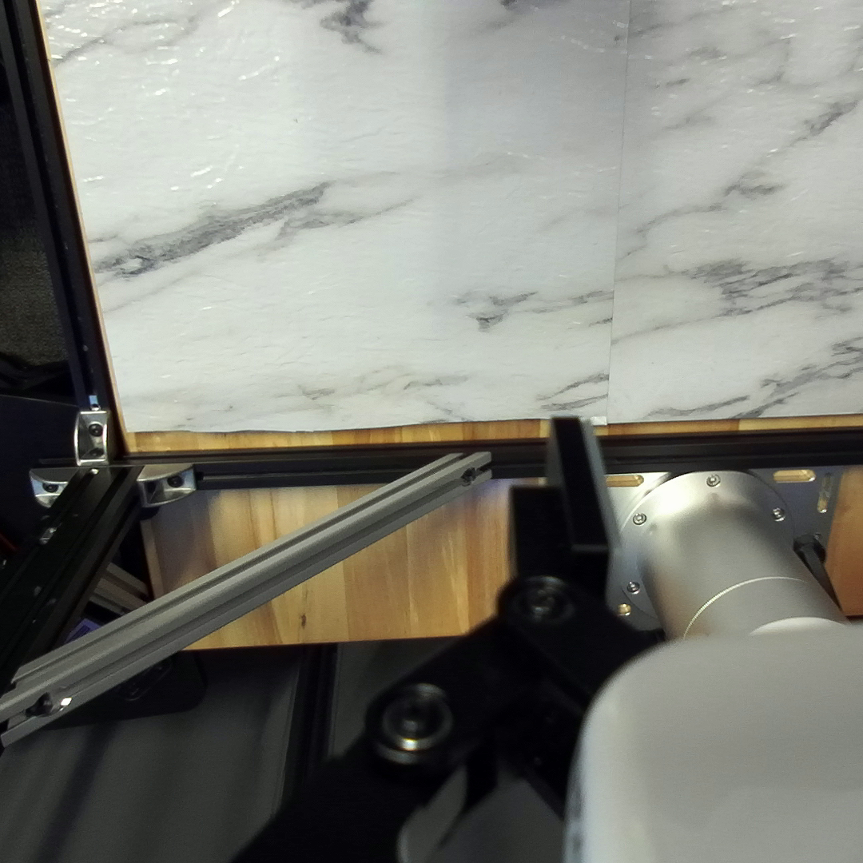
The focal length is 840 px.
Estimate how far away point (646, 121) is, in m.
0.475
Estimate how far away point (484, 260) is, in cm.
50.2
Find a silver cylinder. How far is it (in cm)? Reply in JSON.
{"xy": [709, 555], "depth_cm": 49.2}
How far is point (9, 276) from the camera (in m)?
1.363
